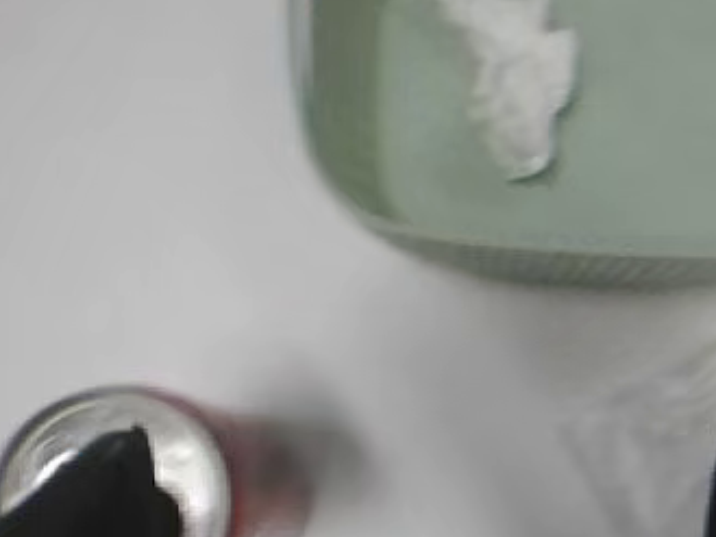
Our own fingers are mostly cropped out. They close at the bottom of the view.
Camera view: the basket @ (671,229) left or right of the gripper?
right
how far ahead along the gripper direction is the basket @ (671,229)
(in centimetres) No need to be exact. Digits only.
28
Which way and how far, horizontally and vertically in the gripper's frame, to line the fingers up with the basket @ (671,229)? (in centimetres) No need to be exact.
right 9, down 7
